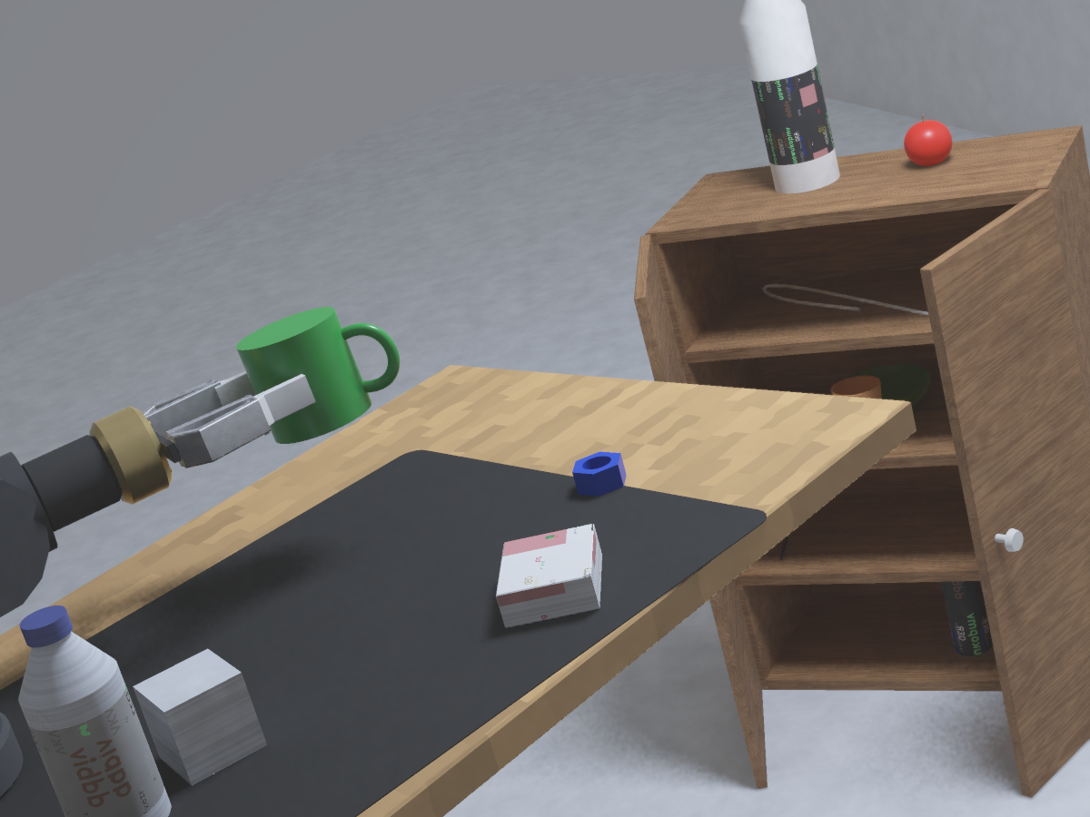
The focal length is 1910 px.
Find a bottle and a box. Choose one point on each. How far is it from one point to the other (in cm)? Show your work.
Bottle: pixel (86, 724), depth: about 119.8 cm
Box: pixel (549, 575), depth: about 137.2 cm
Offset across the image: about 30.1 cm
Depth offset = 137.2 - 119.8 = 17.4 cm
Total distance = sqrt(offset across the image^2 + depth offset^2) = sqrt(30.1^2 + 17.4^2) = 34.8 cm
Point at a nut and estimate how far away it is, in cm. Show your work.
Position in the image: (599, 474)
Edges: (574, 480), (623, 467)
Span in pixels = sqrt((623 - 574)^2 + (480 - 467)^2) = 51 px
Real span: about 4.1 cm
Distance = focal length * real span / span in pixels = 1910 * 4.1 / 51 = 153.5 cm
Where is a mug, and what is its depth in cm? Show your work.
Position in the image: (322, 367)
Edges: (301, 312), (347, 423)
Span in pixels = sqrt((347 - 301)^2 + (423 - 312)^2) = 120 px
Real span: about 10.0 cm
Distance = focal length * real span / span in pixels = 1910 * 10.0 / 120 = 159.2 cm
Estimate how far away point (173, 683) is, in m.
1.297
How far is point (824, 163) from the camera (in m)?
2.528
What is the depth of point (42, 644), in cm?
119.4
